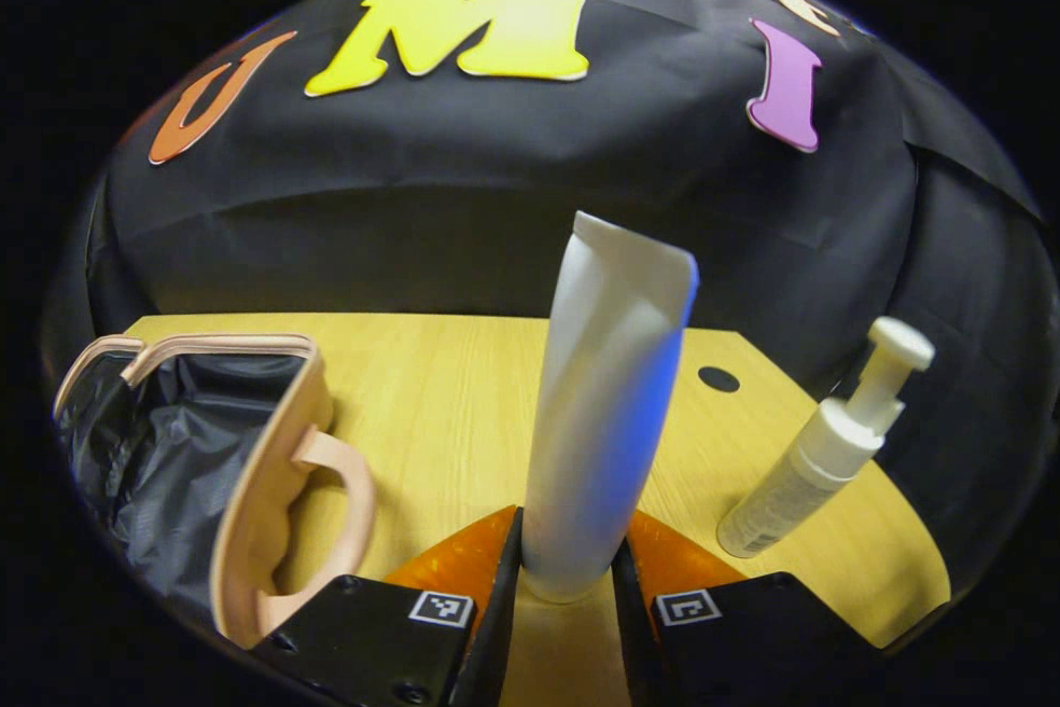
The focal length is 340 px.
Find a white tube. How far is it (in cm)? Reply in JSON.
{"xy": [630, 276], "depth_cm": 6.3}
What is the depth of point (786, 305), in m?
0.493
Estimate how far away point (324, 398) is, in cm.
19.0
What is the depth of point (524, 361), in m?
0.338
